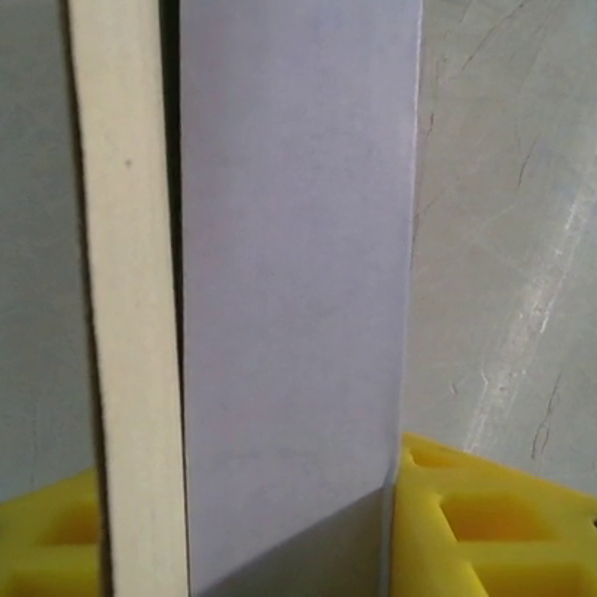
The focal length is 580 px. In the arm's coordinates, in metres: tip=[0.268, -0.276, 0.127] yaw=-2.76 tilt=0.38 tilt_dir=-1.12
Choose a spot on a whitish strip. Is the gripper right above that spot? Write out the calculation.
Whitish strip: at (126, 260)
Going straight down, the gripper lands at: (291, 464)
Error right in the picture ≈ -0.013 m
Error up in the picture ≈ 0.038 m
Picture right, in the arm's axes = (cos(yaw), sin(yaw)) = (cos(-2.76), sin(-2.76)) = (-0.928, -0.372)
Picture up, in the arm's axes = (-sin(yaw), cos(yaw)) = (0.372, -0.928)
Move = error right × picture right + error up × picture up = -0.013 × (-0.928, -0.372) + 0.038 × (0.372, -0.928) = (0.026, -0.030) m
Goal = tip + move = (0.268, -0.276) + (0.026, -0.030) = (0.294, -0.306) m
Distance to move = √(0.026² + (-0.030)²) = 0.040 m
Lined up (within 0.02 m)? 0.040 ≥ 0.02, so no
